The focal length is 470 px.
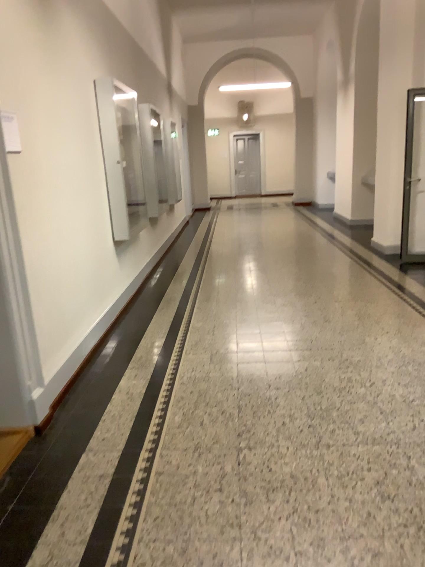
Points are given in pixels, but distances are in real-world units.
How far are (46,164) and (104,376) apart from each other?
149 centimetres

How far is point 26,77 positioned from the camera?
2.77 m

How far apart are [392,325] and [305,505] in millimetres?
2312

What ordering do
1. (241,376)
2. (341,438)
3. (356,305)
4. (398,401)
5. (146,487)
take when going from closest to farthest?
(146,487) < (341,438) < (398,401) < (241,376) < (356,305)

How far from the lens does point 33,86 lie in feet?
9.39

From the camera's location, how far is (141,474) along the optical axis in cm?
223

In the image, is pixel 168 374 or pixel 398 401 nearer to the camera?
pixel 398 401

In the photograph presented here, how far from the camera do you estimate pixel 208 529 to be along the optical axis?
6.18ft

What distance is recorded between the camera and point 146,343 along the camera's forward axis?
12.7ft

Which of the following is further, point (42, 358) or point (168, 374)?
point (168, 374)

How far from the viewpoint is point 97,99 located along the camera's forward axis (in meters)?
4.11

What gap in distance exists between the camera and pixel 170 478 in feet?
7.20

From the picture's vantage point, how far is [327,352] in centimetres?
348

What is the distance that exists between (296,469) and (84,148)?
2.93 meters

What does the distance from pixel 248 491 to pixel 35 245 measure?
1803 millimetres

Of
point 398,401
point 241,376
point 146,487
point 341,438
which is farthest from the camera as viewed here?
point 241,376

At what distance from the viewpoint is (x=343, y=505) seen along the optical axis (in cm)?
197

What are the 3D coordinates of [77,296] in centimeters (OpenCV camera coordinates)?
(-103, 11, 353)

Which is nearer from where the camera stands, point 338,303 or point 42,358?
point 42,358

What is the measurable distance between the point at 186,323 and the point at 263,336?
800mm

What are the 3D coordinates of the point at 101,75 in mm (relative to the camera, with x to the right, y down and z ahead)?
(-1024, -1895, 4293)

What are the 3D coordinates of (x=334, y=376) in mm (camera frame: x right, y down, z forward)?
(798, 625, 3088)

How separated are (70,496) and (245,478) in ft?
2.61
